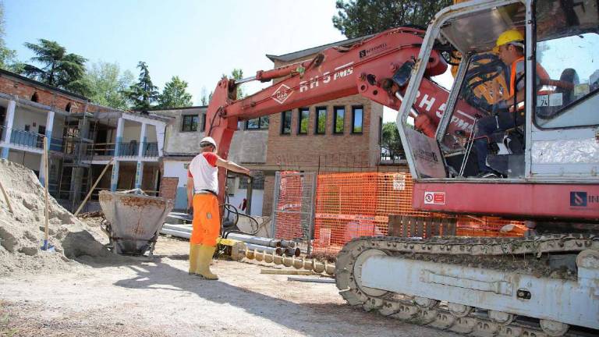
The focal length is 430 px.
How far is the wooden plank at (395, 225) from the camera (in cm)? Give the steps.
Endpoints: (395, 214), (394, 236)
Actual size ≈ 37.7 cm
Size in the image = √((395 - 394)² + (236 - 214)²) = 22 px
Depth = focal length × actual size / size in the image = 430 × 37.7 / 22 = 736.9 cm
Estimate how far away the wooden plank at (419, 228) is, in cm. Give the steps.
Endpoints: (420, 216), (419, 237)
Actual size ≈ 35.6 cm
Size in the image = √((420 - 419)² + (237 - 216)²) = 21 px
Depth = focal length × actual size / size in the image = 430 × 35.6 / 21 = 729.0 cm
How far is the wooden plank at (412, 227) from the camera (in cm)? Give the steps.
Endpoints: (412, 215), (412, 237)
Actual size ≈ 37.5 cm
Size in the image = 237 - 215 = 22 px
Depth = focal length × actual size / size in the image = 430 × 37.5 / 22 = 733.0 cm
